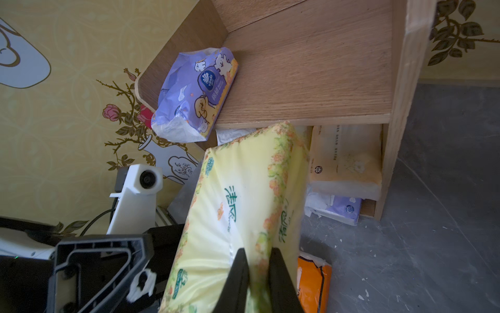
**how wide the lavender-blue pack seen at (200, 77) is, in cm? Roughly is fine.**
The lavender-blue pack seen at (200, 77): about 9 centimeters.

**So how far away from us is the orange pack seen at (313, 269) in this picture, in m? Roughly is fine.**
Its depth is about 0.33 meters.

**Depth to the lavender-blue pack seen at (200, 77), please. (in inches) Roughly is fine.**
9 inches, roughly.

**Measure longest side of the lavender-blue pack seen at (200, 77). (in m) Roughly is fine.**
I'd put the lavender-blue pack seen at (200, 77) at 0.15 meters.

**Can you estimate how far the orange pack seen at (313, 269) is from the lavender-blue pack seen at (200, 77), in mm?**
Best guess: 361 millimeters.

